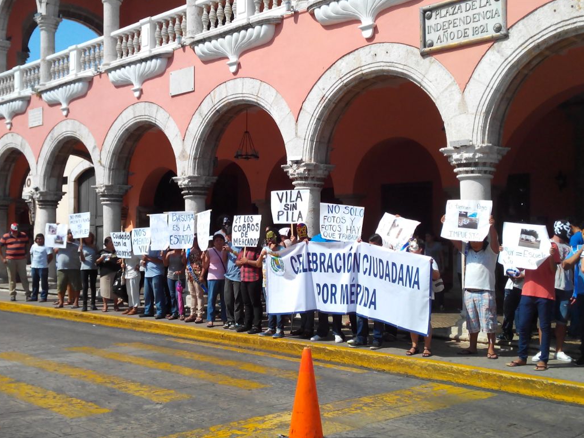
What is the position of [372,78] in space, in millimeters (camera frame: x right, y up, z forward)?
(1347, 2342, 11166)

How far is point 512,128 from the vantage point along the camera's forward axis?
41.4 ft

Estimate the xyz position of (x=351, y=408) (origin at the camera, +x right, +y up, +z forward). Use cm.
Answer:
(56, -178, 633)

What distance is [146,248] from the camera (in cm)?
1301

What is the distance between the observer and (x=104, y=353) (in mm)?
9304

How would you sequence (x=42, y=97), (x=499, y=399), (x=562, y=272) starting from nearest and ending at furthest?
(x=499, y=399)
(x=562, y=272)
(x=42, y=97)

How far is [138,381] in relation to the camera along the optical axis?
7.39 m

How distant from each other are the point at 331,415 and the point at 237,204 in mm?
15012

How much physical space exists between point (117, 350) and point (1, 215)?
1222 centimetres

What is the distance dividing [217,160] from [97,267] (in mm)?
3557

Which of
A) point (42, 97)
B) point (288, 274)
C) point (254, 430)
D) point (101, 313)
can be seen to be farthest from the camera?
point (42, 97)

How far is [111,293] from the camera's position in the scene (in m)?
14.6

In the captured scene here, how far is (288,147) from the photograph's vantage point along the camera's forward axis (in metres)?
12.0

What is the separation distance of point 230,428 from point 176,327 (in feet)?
20.4

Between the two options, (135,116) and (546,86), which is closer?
(546,86)

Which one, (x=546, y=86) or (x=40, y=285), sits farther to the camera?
(x=40, y=285)

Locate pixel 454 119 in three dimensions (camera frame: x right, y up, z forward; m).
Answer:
(2.35, 1.45, 9.71)

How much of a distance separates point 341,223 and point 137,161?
1219 centimetres

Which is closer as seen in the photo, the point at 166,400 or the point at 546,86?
the point at 166,400

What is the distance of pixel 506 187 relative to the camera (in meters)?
14.4

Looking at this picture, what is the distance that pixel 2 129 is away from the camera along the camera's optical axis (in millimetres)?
19853

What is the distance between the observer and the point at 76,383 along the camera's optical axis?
23.7 ft

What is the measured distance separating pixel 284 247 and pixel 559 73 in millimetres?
5773
